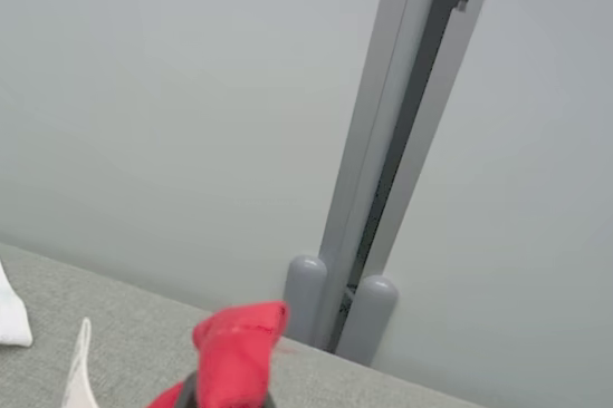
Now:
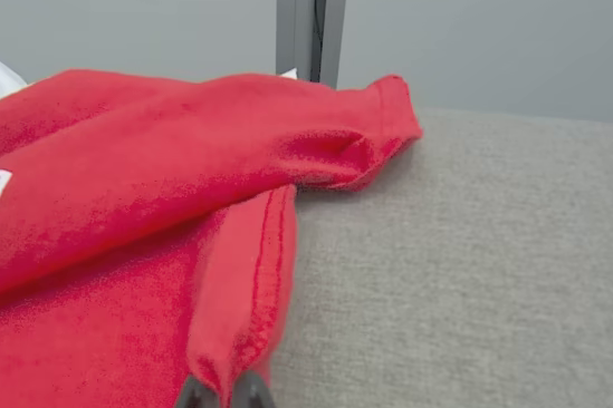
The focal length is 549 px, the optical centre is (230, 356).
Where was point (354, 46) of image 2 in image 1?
[410, 233]
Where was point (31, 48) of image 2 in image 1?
[68, 148]
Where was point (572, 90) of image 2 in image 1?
out of view
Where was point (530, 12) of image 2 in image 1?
[611, 250]
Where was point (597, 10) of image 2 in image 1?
out of view
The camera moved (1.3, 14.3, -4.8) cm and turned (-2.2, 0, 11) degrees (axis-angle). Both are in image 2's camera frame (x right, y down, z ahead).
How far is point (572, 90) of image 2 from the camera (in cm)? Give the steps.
Same point in image 1: out of view, so can't triangulate
Depth by eye ≈ 49.1 cm
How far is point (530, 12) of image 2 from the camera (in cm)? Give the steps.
Same point in image 1: (611, 250)
Lens distortion: too large to triangulate
Depth by eye ≈ 46.0 cm
